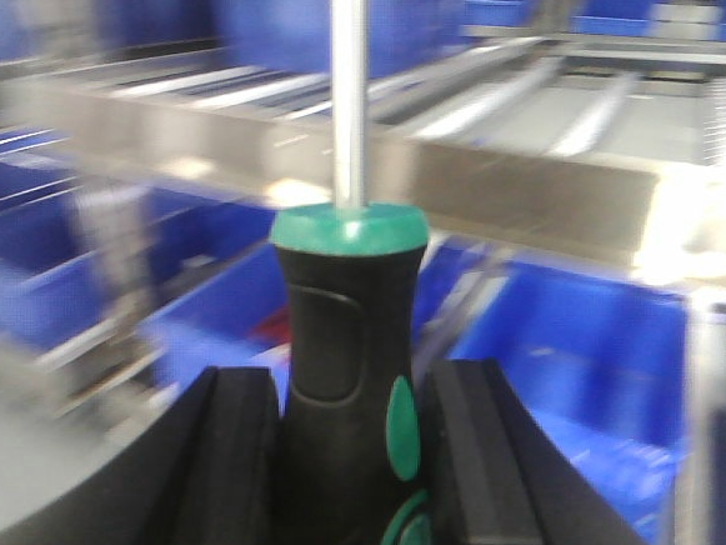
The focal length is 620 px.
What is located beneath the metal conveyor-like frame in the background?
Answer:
Blue bins
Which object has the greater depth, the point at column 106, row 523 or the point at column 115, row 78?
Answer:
The point at column 115, row 78.
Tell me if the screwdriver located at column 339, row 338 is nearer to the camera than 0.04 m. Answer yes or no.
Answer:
No.
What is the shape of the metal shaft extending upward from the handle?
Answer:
The metal shaft is straight and cylindrical.
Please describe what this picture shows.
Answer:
A screwdriver with a black and green handle is held upright between dark gripper fingers, with a blurred metal frame and blue bins in the background.
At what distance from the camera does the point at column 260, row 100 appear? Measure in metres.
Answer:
0.871 m.
